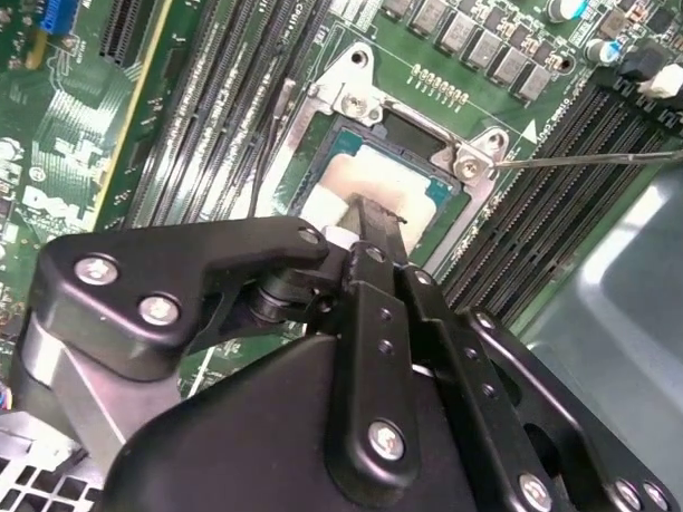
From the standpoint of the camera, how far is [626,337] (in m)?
0.15

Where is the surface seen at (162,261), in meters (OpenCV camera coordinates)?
(-0.032, 0.001, 0.078)

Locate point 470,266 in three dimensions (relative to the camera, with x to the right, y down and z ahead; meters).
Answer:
(0.052, 0.004, 0.180)

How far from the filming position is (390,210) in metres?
0.16

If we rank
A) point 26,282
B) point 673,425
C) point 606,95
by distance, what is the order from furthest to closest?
point 26,282, point 606,95, point 673,425

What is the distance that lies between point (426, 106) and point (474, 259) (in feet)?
0.21

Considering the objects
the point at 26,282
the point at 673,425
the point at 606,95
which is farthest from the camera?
the point at 26,282

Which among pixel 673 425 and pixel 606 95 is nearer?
pixel 673 425

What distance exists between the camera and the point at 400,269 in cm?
13.0

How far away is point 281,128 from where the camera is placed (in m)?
0.15

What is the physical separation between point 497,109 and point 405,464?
13.1 cm

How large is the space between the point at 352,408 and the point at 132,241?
0.05 meters

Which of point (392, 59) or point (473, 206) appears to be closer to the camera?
point (392, 59)

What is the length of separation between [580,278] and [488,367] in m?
0.11

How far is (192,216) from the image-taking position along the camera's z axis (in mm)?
165

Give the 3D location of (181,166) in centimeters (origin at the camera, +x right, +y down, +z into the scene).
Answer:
(-5.7, -3.2, 15.6)

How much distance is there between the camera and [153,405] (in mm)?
66

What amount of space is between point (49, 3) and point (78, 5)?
0.035 ft

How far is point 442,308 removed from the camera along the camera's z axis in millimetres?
119

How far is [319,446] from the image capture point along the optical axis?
65mm

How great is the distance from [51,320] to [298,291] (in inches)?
2.16

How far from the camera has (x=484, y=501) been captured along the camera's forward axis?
0.07m

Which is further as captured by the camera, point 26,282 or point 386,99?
point 26,282
